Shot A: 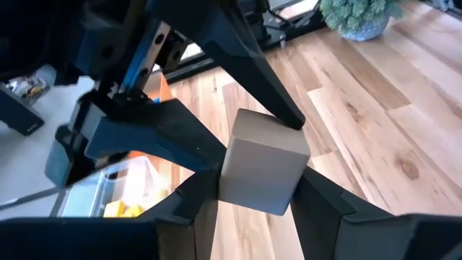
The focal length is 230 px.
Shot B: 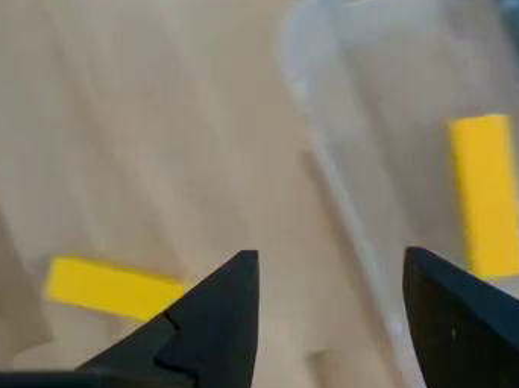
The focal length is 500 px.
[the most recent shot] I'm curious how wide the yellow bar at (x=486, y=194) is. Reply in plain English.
The yellow bar at (x=486, y=194) is approximately 1.3 inches in width.

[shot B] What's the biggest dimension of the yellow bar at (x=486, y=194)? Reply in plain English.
The span of the yellow bar at (x=486, y=194) along its longest direction is 3.5 inches.

